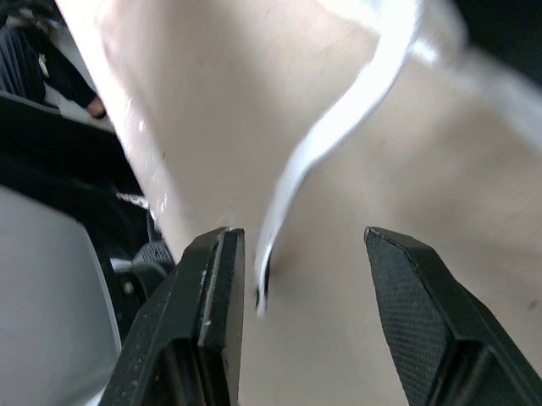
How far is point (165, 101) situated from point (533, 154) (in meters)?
0.179

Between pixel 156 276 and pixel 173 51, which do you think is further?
pixel 156 276

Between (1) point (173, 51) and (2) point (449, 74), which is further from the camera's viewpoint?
(1) point (173, 51)

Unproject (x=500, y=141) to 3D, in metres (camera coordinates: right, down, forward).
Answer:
(0.067, -0.018, 0.094)

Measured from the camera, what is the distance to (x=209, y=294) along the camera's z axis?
2.49 inches

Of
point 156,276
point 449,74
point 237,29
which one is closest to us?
point 449,74

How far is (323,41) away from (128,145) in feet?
0.501

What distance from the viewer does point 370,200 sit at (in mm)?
112

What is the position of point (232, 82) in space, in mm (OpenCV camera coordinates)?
(-19, -61, 165)

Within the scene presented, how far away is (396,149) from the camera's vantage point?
110mm

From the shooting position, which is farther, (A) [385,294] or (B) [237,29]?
(B) [237,29]

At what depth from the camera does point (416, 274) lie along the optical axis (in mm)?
68

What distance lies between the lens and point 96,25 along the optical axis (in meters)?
0.281

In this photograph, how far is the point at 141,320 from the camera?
62mm

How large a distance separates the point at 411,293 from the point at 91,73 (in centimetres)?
31.0

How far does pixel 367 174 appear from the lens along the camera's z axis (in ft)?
0.373

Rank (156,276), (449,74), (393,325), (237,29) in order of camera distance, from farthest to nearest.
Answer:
1. (156,276)
2. (237,29)
3. (449,74)
4. (393,325)

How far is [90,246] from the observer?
229mm

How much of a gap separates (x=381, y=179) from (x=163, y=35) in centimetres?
17.7

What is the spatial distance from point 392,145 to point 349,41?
0.049 m

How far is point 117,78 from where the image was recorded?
0.244 metres

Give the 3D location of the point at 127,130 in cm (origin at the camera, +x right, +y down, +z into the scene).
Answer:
(-9.9, -5.1, 22.8)

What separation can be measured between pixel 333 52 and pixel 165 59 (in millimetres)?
120
